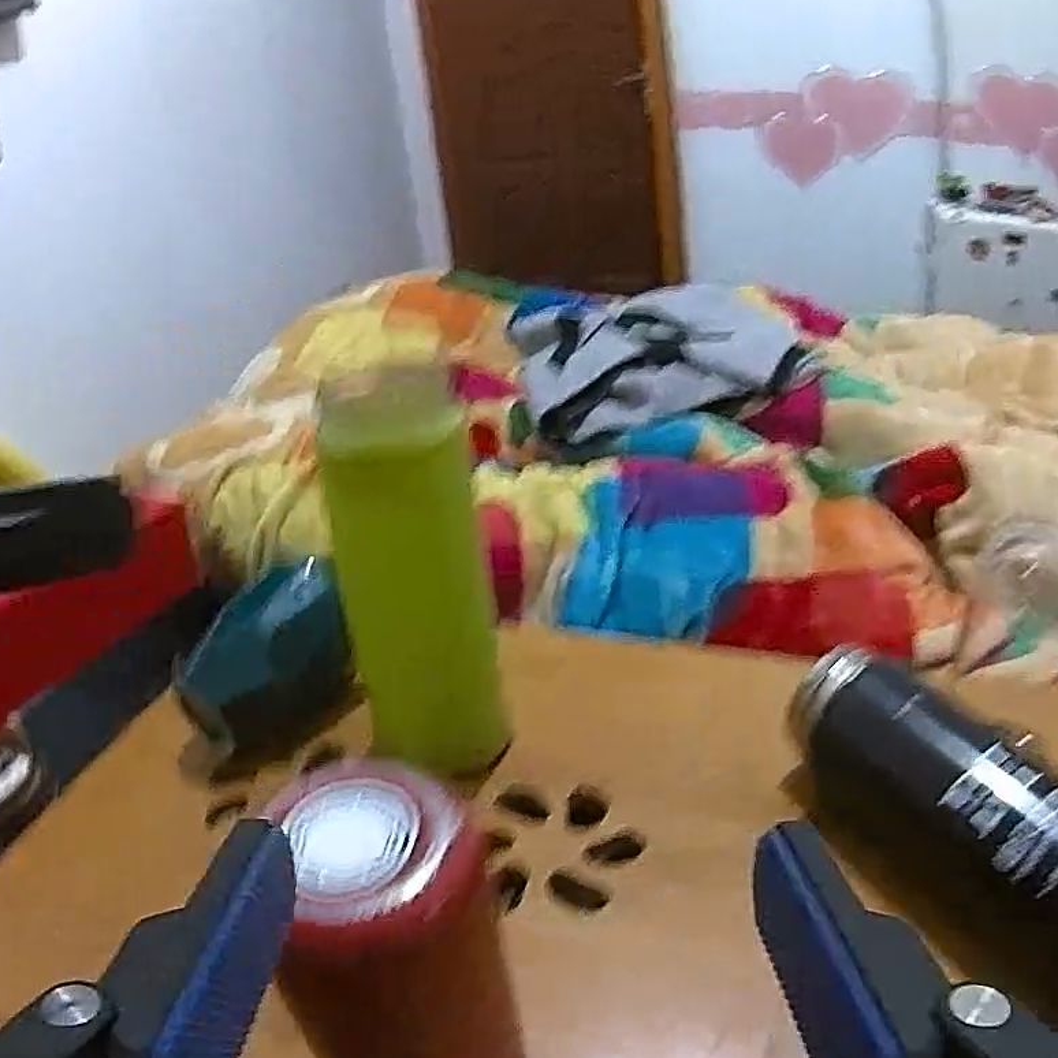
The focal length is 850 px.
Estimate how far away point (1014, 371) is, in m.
0.909
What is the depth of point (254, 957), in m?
0.097
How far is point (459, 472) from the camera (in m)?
0.324
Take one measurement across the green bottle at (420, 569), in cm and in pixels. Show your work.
Real span ~ 6.0 cm
Edge pixels: (338, 583), (483, 560)
Span in the image = sqrt((483 - 338)**2 + (583 - 560)**2) = 147 px
